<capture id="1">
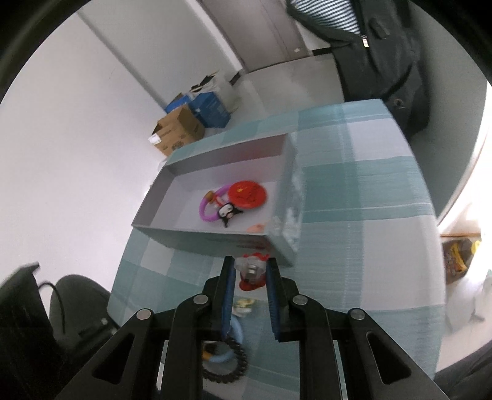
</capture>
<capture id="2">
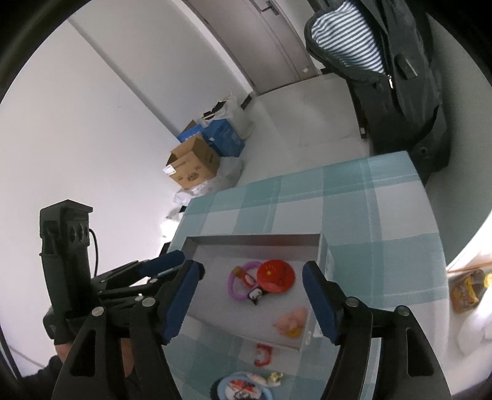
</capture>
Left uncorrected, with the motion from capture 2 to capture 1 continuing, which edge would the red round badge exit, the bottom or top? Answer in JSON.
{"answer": "top"}
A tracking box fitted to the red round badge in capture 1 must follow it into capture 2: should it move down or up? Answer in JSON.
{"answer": "down"}
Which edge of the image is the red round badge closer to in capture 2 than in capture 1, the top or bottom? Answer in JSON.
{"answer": "bottom"}
